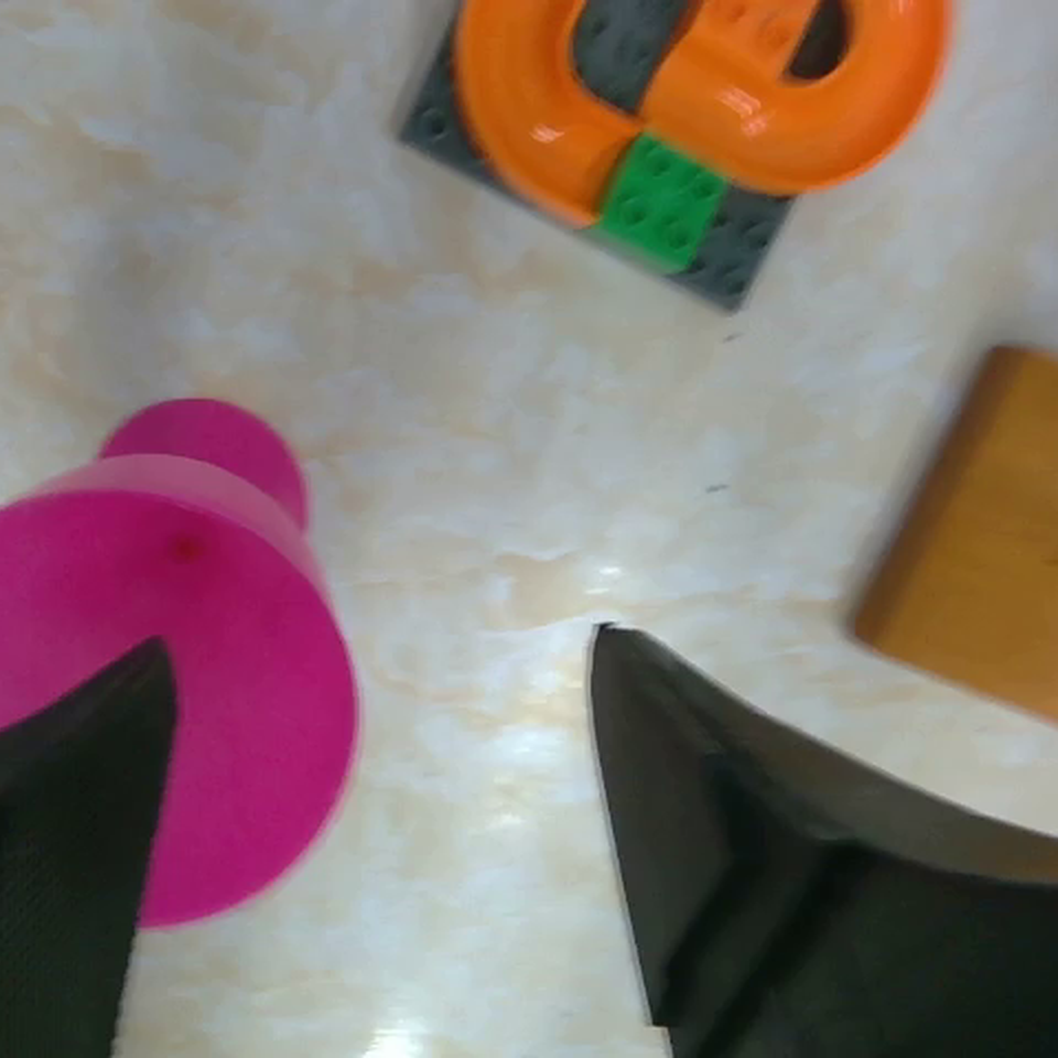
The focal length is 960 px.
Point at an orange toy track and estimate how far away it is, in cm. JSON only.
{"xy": [785, 133], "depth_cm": 29.0}
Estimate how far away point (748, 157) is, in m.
0.291
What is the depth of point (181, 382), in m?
0.313
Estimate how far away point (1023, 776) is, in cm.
39.0
